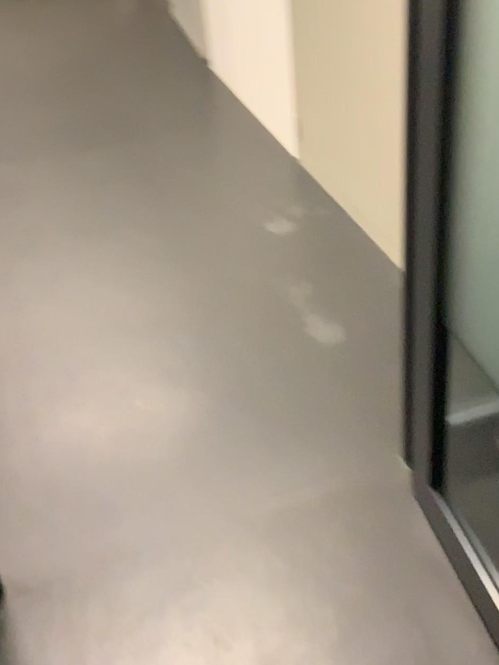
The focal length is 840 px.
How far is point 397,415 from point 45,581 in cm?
90

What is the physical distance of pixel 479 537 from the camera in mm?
1740

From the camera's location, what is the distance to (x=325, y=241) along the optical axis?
2.85m

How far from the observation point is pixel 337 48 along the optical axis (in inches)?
109

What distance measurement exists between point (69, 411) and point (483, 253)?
4.19 ft

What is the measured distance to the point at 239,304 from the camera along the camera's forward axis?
8.46 feet

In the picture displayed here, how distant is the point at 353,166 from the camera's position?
2.88 metres

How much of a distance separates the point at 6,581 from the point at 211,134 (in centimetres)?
243

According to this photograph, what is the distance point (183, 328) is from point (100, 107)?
2.11m

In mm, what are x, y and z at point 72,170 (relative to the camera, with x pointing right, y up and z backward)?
(-746, 685, -3549)

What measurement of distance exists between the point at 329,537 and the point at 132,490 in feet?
1.56

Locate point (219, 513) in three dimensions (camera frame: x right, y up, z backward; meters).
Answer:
(-0.07, -0.40, -1.90)

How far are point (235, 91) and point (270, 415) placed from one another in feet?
8.13

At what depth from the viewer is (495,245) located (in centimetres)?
128

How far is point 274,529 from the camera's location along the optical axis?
72.7 inches

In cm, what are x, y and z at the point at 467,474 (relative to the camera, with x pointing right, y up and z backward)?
(49, -32, -190)

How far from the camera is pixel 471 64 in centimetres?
119

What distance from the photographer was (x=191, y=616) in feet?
5.56
